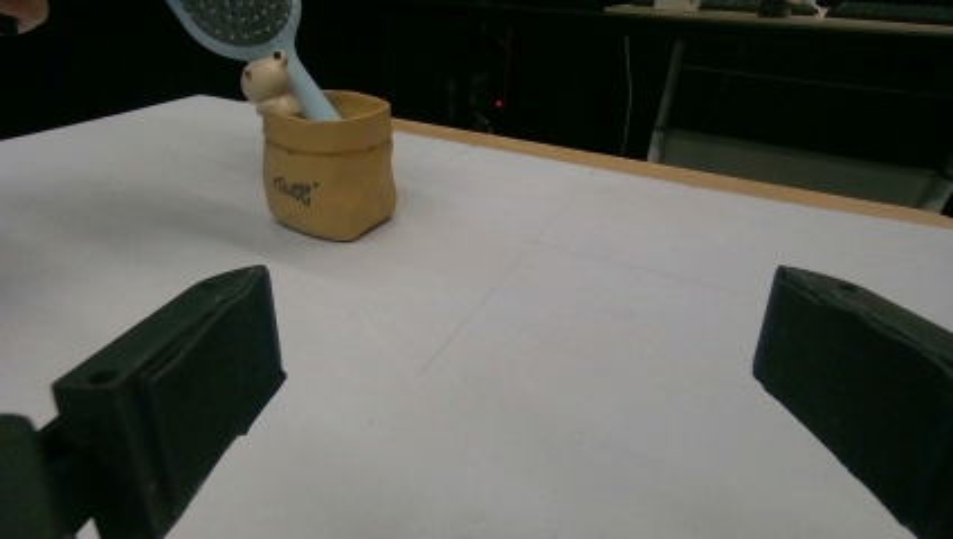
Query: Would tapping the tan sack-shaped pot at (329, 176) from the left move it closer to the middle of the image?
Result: Yes.
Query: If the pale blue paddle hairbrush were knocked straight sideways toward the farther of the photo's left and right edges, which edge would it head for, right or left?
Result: Right.
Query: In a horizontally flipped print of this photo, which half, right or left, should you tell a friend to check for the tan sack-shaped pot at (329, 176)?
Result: Right.
